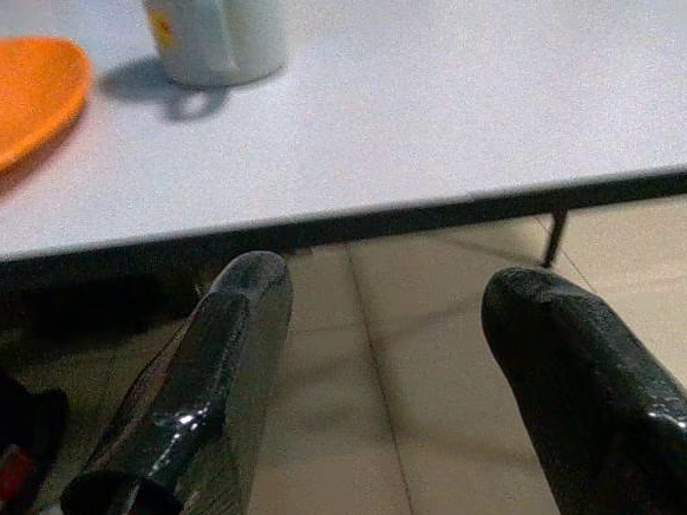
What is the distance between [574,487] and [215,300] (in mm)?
59

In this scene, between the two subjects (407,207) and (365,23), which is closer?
(407,207)

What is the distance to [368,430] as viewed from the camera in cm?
85.8

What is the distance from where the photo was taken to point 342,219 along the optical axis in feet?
0.657

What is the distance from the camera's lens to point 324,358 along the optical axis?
3.194ft

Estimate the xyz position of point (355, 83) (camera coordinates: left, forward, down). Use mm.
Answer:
(-7, 268, -98)

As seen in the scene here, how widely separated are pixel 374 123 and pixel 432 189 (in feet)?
0.190

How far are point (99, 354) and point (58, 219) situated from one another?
878mm

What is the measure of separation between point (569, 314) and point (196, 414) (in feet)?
0.177

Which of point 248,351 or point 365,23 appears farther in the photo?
point 365,23

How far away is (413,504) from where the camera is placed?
76.9 cm

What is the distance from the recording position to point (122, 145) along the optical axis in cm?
23.9

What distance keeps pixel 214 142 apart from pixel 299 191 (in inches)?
2.43

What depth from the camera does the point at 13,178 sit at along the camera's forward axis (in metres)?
0.227

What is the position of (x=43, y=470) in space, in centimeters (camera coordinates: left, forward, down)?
(49.6, 80.5, 35.2)

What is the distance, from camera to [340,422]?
87.3 cm

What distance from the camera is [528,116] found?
235 millimetres

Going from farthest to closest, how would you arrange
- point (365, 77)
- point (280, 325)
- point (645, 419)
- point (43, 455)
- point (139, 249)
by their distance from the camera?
point (43, 455)
point (365, 77)
point (139, 249)
point (280, 325)
point (645, 419)

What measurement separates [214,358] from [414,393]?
883 mm

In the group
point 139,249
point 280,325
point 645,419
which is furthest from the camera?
point 139,249

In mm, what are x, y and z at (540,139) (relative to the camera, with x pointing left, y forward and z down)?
(-92, 221, -55)

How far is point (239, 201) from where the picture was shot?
0.205m

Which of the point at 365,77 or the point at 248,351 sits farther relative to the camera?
the point at 365,77
